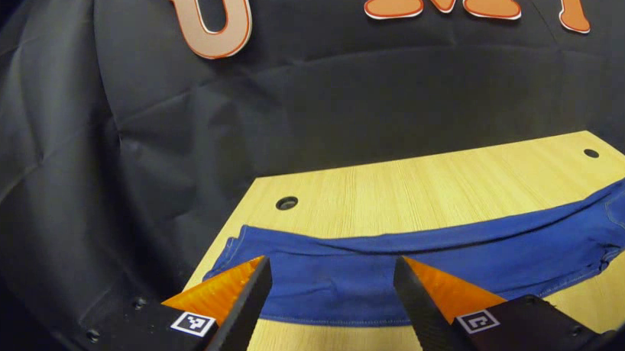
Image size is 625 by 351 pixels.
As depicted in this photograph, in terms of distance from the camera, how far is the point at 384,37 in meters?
0.414

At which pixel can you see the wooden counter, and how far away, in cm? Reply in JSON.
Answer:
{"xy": [422, 185], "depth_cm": 51.4}

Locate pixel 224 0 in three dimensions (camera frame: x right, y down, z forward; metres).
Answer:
(-0.207, -0.432, 0.380)

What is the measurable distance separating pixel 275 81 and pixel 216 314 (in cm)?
55.3

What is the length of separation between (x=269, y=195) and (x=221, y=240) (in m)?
0.193

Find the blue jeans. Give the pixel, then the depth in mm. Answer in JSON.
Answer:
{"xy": [454, 254], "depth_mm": 318}

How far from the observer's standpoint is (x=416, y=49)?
420 mm

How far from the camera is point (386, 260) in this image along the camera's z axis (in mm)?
354

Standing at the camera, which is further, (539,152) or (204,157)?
(204,157)

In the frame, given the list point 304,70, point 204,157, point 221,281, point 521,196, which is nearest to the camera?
point 221,281

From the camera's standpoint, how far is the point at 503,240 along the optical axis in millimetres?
297

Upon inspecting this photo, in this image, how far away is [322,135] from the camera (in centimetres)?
61.6

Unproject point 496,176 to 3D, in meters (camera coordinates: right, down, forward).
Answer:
(0.422, 0.011, 0.449)

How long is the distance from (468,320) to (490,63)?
59.2cm

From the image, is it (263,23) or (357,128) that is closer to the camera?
(263,23)

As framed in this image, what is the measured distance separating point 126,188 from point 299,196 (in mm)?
566

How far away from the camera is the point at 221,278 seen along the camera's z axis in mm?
119

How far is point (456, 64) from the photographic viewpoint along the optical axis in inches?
16.51

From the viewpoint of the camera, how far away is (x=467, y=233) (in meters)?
0.340
